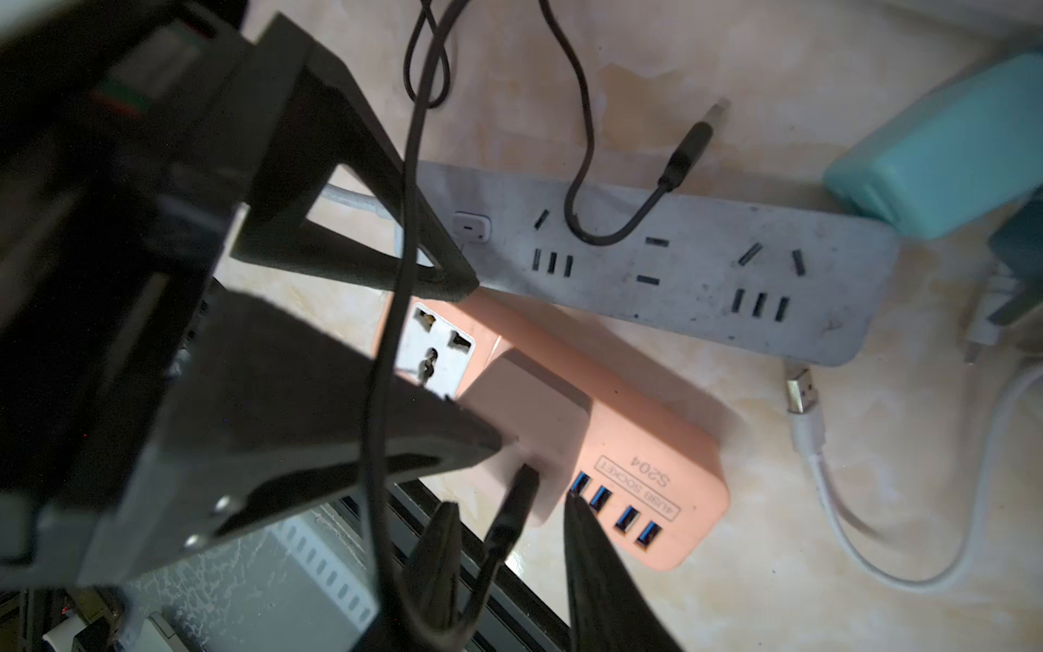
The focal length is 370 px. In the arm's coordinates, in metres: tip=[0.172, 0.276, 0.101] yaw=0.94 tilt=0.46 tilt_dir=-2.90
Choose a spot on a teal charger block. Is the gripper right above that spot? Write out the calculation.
Teal charger block: pixel (910, 191)
Spot straight below the gripper: (513, 524)
Gap right in the picture ≈ 0.092 m
Gap up in the picture ≈ 0.079 m
Picture right, in the arm's axes = (cos(yaw), sin(yaw)) = (cos(0.94), sin(0.94)) = (0.590, 0.808)
Picture up, in the arm's axes = (-sin(yaw), cos(yaw)) = (-0.808, 0.590)
Move = gap right * picture right + gap up * picture up = 0.092 * (0.590, 0.808) + 0.079 * (-0.808, 0.590) = (-0.010, 0.121) m
Goal = tip + move = (0.172, 0.276) + (-0.010, 0.121) = (0.162, 0.397) m
Length of the move = sqrt((-0.010)^2 + 0.121^2) = 0.121 m
Lined up (within 0.02 m)? 0.121 >= 0.02, so no
